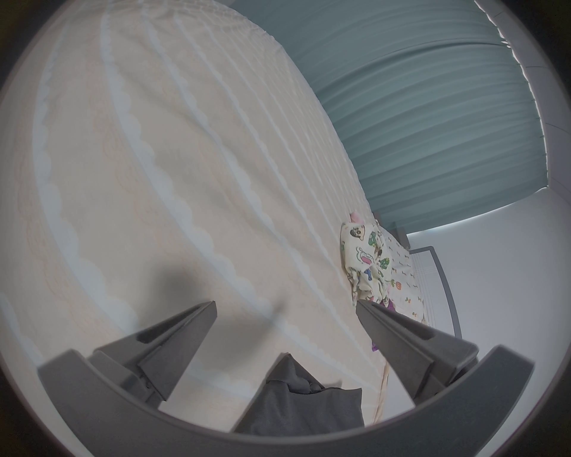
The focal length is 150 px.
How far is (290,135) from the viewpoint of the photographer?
11.49 inches

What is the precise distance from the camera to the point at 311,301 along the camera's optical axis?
204mm

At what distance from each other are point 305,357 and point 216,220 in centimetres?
20.0

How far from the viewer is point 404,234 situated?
132.8cm

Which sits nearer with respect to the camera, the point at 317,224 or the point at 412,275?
the point at 317,224

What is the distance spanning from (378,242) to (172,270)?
45.5cm

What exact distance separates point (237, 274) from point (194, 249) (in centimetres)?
4.3

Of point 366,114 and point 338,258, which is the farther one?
point 366,114

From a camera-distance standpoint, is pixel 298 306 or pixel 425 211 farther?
pixel 425 211

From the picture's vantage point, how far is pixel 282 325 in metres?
0.152

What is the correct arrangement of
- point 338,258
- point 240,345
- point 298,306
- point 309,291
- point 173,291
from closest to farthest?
point 173,291 < point 240,345 < point 298,306 < point 309,291 < point 338,258

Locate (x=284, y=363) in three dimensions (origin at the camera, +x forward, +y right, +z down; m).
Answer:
(0.129, 0.001, 0.140)

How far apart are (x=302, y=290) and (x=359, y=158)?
145.1 cm

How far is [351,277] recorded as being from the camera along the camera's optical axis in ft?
1.117

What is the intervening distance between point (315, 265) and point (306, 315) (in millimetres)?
76

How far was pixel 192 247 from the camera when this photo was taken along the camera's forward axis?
0.344 ft

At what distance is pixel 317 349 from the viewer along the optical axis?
187mm

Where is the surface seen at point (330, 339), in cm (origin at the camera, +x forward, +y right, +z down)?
(21.8, 7.7, 18.6)

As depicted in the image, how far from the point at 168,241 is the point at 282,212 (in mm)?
137

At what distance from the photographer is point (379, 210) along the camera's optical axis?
144.1 cm

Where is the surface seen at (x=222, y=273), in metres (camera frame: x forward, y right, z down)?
(0.118, -0.051, 0.037)

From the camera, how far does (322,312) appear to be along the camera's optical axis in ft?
0.719

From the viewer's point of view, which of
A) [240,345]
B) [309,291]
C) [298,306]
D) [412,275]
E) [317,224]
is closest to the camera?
[240,345]
